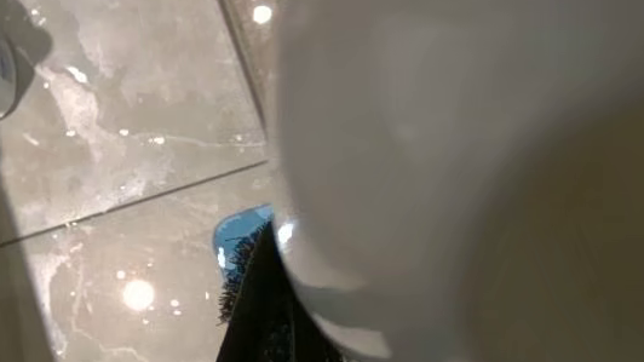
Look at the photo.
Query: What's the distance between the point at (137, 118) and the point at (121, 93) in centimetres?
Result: It comes to 2.4 cm.
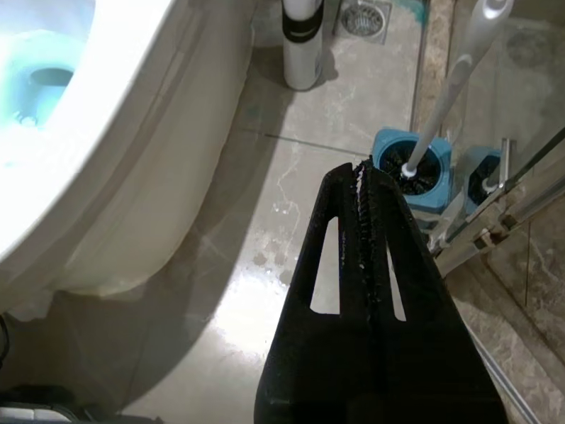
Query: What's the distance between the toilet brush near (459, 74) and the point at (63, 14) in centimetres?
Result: It comes to 42.3 cm.
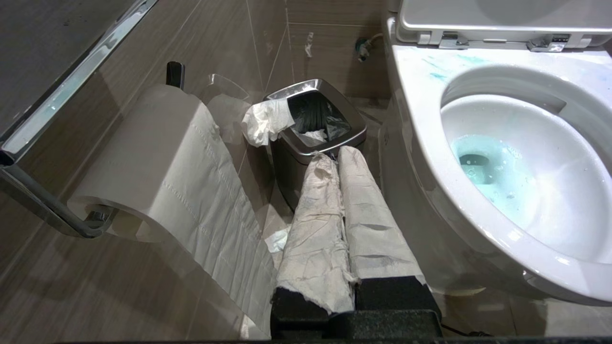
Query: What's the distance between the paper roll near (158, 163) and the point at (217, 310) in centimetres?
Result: It comes to 49.9 cm.
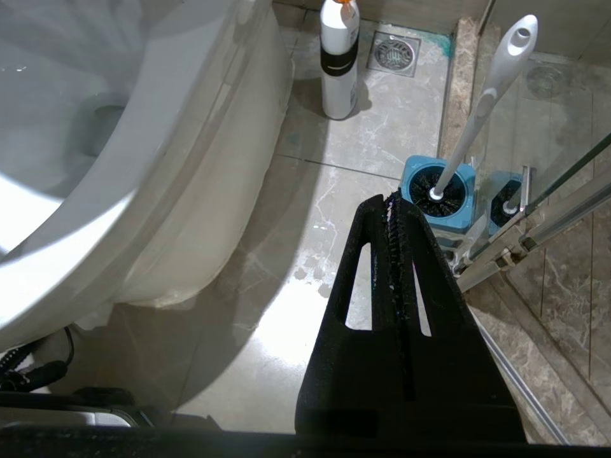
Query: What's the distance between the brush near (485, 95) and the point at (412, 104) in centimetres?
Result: It comes to 45.9 cm.
